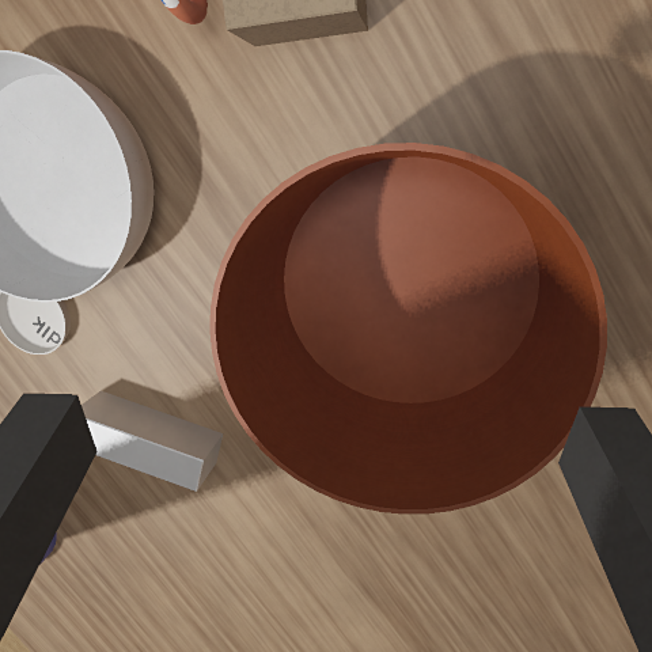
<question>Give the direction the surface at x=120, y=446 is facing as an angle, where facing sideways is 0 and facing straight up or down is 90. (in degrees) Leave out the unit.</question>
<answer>90</answer>
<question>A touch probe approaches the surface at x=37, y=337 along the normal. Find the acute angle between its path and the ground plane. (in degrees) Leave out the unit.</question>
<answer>89</answer>
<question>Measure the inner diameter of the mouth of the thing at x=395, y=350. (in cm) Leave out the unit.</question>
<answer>16.0</answer>
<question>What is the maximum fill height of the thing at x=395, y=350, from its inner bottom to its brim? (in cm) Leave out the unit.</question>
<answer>10.2</answer>
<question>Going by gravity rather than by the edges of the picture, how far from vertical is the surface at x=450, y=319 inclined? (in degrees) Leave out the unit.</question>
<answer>90</answer>
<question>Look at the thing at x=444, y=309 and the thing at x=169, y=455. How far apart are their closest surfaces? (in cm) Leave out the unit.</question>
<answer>8.8</answer>
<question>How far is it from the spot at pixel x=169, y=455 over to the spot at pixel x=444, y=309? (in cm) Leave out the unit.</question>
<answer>20.3</answer>
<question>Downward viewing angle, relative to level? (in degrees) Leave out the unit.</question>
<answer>68</answer>
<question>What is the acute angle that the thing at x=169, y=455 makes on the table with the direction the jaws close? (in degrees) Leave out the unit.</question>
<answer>15</answer>
